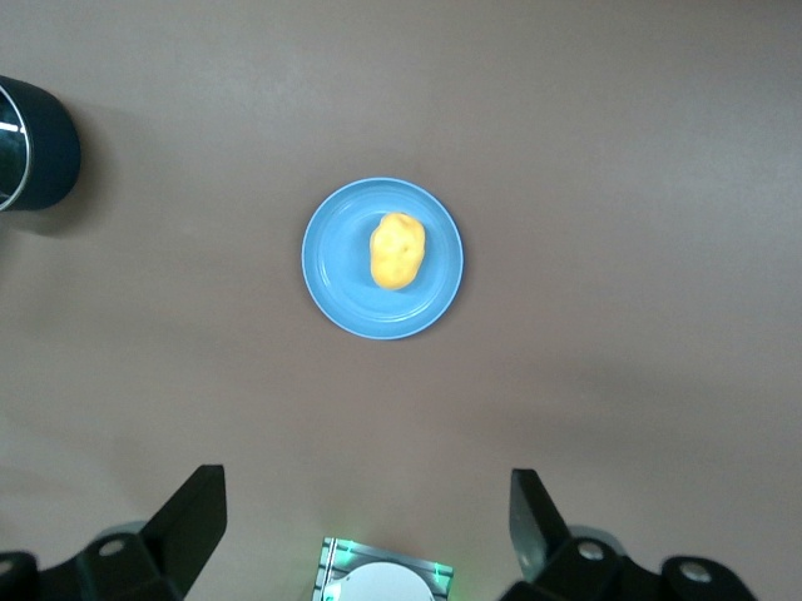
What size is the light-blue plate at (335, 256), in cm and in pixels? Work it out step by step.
True size ≈ 20.0 cm
Edge pixels: (302, 258), (463, 258)
Size in pixels = 463 − 302 = 161 px
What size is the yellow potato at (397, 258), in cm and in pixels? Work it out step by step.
True size ≈ 8.8 cm
Edge pixels: (397, 213), (397, 288)
Size in pixels = 288 − 213 = 75 px
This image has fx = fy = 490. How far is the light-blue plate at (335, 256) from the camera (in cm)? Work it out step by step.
Distance = focal length × true size / size in pixels = 490 × 20.0 / 161 = 60.9 cm
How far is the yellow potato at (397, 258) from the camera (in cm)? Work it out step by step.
Distance = focal length × true size / size in pixels = 490 × 8.8 / 75 = 57.5 cm
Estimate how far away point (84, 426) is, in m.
0.71
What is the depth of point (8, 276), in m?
0.67
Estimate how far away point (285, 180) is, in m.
0.61
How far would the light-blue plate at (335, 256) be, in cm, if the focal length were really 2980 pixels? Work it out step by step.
Distance = focal length × true size / size in pixels = 2980 × 20.0 / 161 = 370.2 cm
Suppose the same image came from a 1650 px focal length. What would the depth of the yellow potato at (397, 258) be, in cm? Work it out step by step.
Distance = focal length × true size / size in pixels = 1650 × 8.8 / 75 = 193.6 cm
